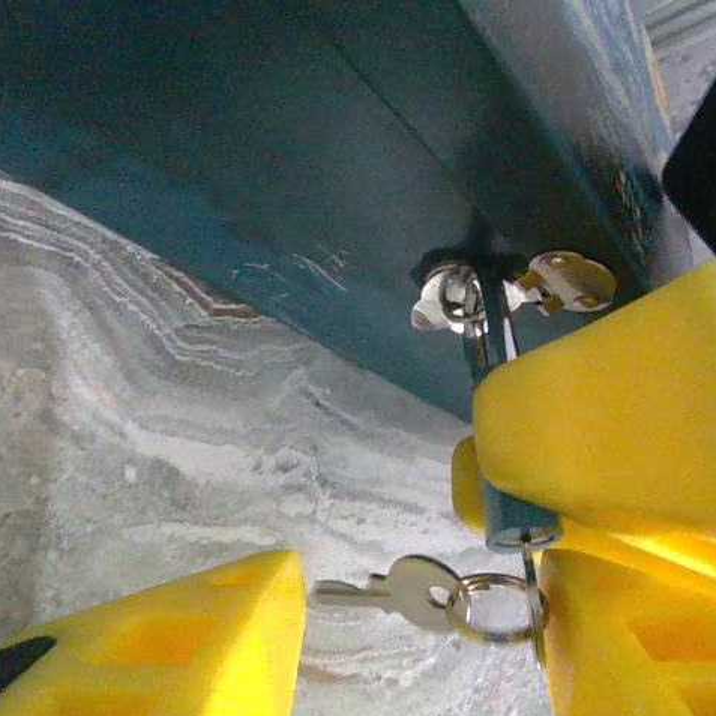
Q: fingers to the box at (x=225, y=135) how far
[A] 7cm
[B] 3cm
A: A
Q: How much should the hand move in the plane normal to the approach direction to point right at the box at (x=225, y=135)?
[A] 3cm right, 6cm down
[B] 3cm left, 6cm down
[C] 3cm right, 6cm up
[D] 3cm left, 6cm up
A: D
